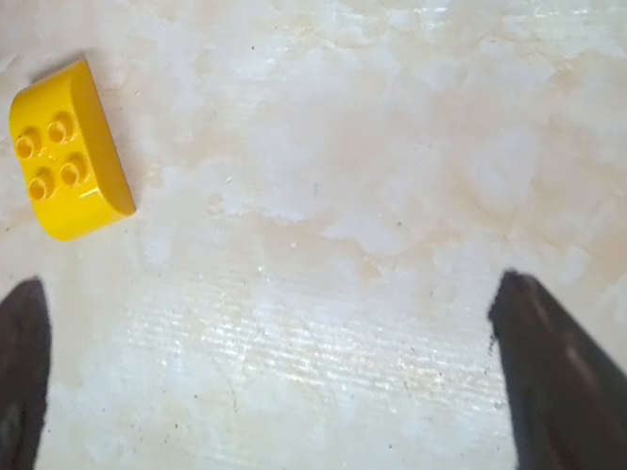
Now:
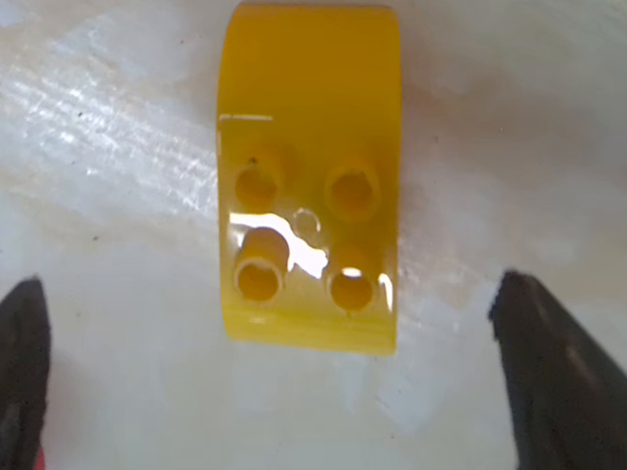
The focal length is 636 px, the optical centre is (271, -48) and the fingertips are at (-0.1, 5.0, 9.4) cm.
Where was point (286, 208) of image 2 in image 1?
[41, 154]
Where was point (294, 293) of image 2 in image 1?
[54, 192]
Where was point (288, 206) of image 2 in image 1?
[41, 153]
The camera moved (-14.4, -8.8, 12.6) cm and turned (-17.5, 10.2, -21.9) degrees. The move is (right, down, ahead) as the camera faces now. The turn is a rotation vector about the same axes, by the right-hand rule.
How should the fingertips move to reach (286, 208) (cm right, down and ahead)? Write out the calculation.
In image 1: (41, 154)
Lens distortion: small
Without the rotation = (41, 154) rotated by (17.5, -10.2, 21.9) degrees = (-114, -161)
Shift in x = -114 - 286 = -400 px
Pixels from centre = -114 - 271 = -385 px
Depth = (focal length × move right - pixels from centre × move ahead) / shift = (636 × (-14.4) - (-385) × 12.6) / (-400) = (-9158.4 - (-4851)) / (-400) = -4307.4 / (-400) = 10.8 cm
Right of the camera ≈ 0.3 cm
Down from the camera ≈ 4.1 cm
From the fingertips = (right, down, depth) - fingertips = (0.3, 4.1, 10.8) - (-0.1, 5.0, 9.4) = (0.4, -0.9, 1.4) cm
Between the fingers? no
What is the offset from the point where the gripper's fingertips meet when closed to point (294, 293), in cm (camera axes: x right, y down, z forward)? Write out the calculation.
In image 1: (54, 192)
Lens distortion: small
Without the rotation = (54, 192) rotated by (17.5, -10.2, 21.9) degrees = (-109, -119)
Shift in y = -119 - 293 = -412 px
Pixels from centre = -119 - (-48) = -71 px
Depth = (focal length × move down - pixels from centre × move ahead) / shift = (636 × (-8.8) - (-71) × 12.6) / (-412) = (-5596.8 - (-894.6)) / (-412) = -4702.2 / (-412) = 11.4 cm
Right of the camera ≈ 0.4 cm
Down from the camera ≈ 5.7 cm
From the fingertips = (right, down, depth) - fingertips = (0.4, 5.7, 11.4) - (-0.1, 5.0, 9.4) = (0.5, 0.7, 2.0) cm
Between the fingers? maybe
